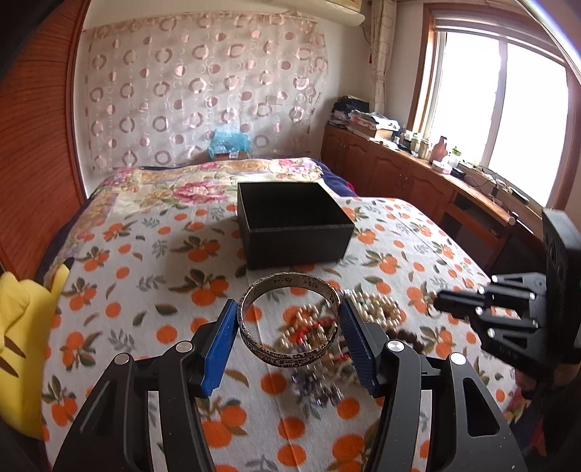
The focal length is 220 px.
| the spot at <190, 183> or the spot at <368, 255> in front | spot at <368, 255> |
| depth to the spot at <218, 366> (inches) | 3.0 |
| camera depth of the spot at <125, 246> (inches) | 10.0 |
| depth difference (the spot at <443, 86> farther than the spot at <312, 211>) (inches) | 34.5 |
